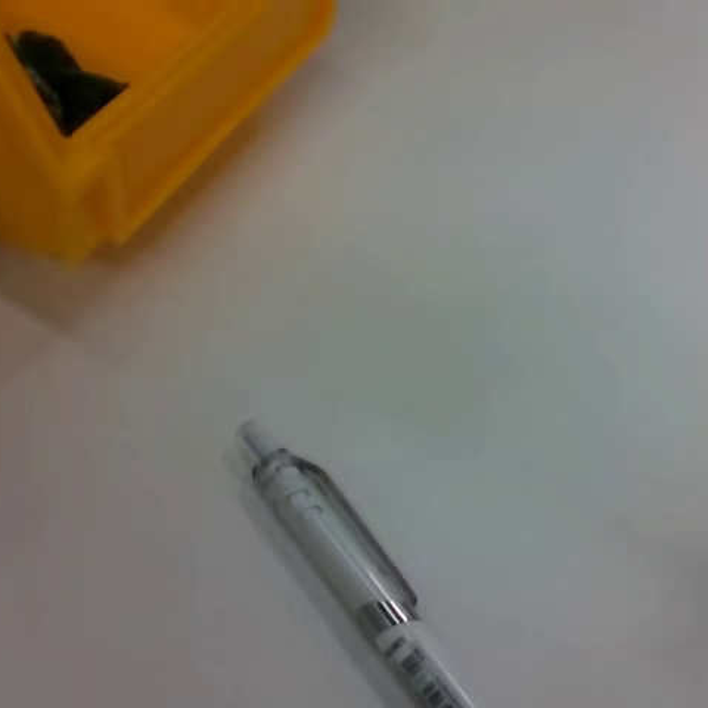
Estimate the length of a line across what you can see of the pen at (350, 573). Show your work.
Real span: about 1.5 cm
Endpoints: (332, 587), (382, 550)
Span in the image = sqrt((382 - 332)^2 + (587 - 550)^2) = 62 px
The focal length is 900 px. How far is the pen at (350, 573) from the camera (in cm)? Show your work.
Distance from the camera = focal length * real span / span in the image = 900 * 1.5 / 62 = 21.8 cm
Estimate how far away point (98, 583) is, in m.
0.21
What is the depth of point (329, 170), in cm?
28.9
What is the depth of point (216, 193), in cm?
27.6
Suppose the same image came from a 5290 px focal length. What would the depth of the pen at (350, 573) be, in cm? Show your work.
Distance from the camera = focal length * real span / span in the image = 5290 * 1.5 / 62 = 128.0 cm
